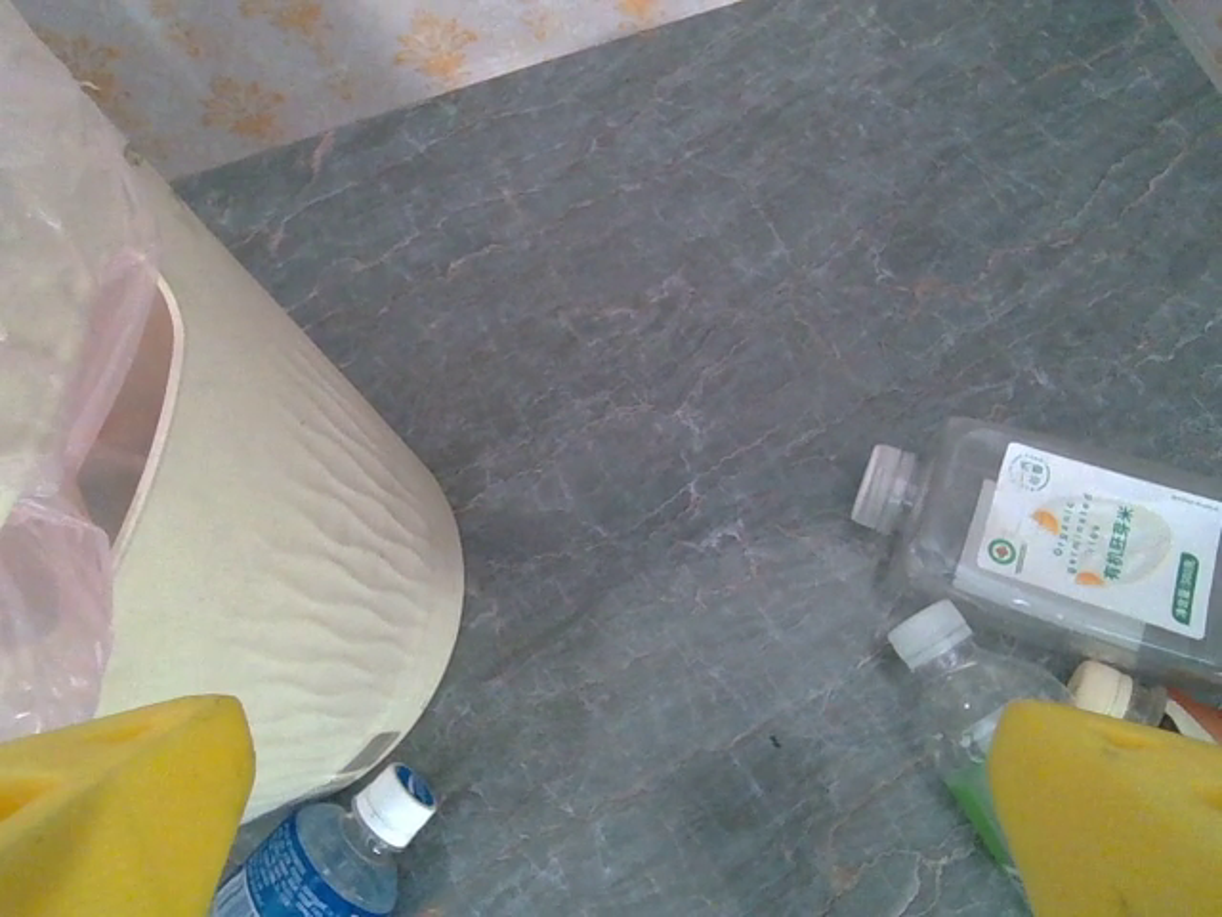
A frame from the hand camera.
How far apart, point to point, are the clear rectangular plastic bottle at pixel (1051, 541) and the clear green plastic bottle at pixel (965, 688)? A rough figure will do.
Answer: About 0.07 m
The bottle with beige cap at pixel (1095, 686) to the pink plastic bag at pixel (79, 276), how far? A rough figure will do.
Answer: About 0.37 m
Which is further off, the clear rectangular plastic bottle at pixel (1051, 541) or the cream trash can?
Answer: The clear rectangular plastic bottle
